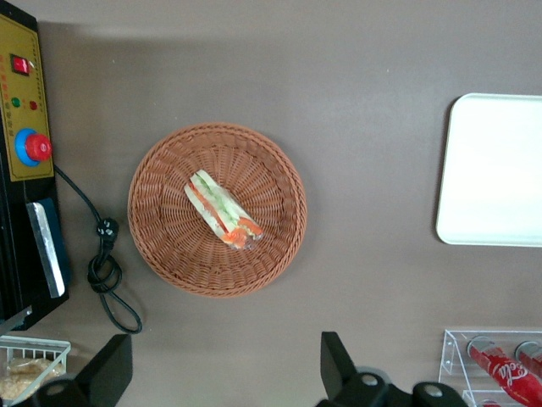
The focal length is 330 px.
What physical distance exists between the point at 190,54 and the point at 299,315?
507 mm

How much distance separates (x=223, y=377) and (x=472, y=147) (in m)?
0.632

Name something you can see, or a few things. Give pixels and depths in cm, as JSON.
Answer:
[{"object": "sandwich", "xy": [223, 210], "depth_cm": 53.7}, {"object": "basket", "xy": [162, 220], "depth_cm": 57.6}]

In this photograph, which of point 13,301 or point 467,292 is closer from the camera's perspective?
point 13,301

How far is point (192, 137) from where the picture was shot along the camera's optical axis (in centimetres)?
53.2

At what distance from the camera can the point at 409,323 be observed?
627mm

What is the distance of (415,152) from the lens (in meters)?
0.582

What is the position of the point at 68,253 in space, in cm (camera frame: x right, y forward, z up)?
(-37.6, 59.8, -8.3)

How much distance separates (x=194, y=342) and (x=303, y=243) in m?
0.284

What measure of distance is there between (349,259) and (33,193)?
53.8 centimetres

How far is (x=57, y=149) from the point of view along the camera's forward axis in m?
0.572

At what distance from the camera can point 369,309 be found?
0.623 m

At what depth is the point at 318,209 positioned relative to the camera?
597 millimetres

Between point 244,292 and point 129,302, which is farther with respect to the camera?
point 129,302

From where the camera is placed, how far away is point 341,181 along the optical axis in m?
0.590

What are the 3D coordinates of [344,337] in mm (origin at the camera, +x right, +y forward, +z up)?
(136, 630, -248)

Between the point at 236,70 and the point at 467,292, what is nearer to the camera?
the point at 236,70

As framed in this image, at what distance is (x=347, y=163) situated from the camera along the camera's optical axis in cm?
58.5
